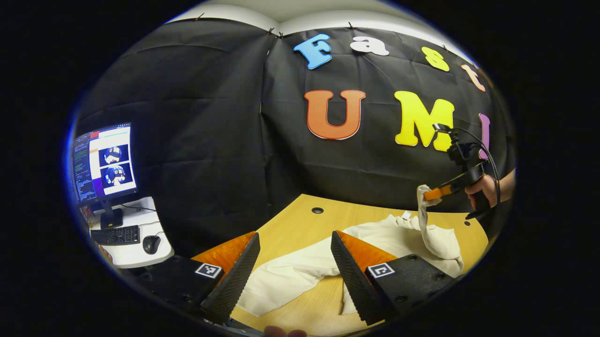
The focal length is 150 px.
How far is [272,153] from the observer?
84.3 cm

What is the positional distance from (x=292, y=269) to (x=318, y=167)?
57.5 cm

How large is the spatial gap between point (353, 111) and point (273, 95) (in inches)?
17.20

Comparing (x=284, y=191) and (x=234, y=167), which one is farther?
(x=284, y=191)

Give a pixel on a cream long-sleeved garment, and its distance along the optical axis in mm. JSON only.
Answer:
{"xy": [300, 271], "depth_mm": 273}

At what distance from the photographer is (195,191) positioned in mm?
606

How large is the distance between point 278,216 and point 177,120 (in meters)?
0.670

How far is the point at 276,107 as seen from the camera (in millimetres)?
743

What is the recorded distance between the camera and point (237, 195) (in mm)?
758

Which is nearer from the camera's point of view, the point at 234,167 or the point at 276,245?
the point at 276,245

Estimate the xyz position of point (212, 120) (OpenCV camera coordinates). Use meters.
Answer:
(-0.422, -0.279, 0.596)

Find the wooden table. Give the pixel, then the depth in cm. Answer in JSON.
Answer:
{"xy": [300, 220], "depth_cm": 51.9}

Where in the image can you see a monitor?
(102, 161)

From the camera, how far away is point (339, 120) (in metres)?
0.681

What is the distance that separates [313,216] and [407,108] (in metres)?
0.690

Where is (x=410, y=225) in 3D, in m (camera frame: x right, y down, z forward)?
(0.451, 0.251, 0.447)

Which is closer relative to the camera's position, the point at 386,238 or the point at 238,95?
the point at 386,238

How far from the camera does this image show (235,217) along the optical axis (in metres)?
0.764

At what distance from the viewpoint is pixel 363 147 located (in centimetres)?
65.1

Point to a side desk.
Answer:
[136, 252]

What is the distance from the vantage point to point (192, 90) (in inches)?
18.75
